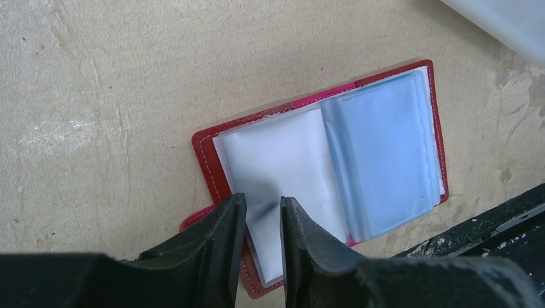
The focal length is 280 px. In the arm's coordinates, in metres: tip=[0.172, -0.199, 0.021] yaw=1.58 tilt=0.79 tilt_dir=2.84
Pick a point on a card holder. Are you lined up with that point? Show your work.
Card holder: at (309, 112)
Going straight down, the gripper lands at: (258, 198)
Error right in the image ≈ 0.028 m
Error up in the image ≈ 0.048 m
Image right, in the arm's axes = (cos(yaw), sin(yaw)) = (cos(1.58), sin(1.58)) = (-0.009, 1.000)
Image up, in the arm's axes = (-sin(yaw), cos(yaw)) = (-1.000, -0.009)
Move = error right · image right + error up · image up = 0.028 · (-0.009, 1.000) + 0.048 · (-1.000, -0.009) = (-0.048, 0.028) m
New position = tip + move = (0.172, -0.199) + (-0.048, 0.028) = (0.124, -0.171) m
Distance to move = √((-0.048)² + 0.028²) = 0.056 m
Lined up (within 0.02 m)? 0.056 ≥ 0.02, so no
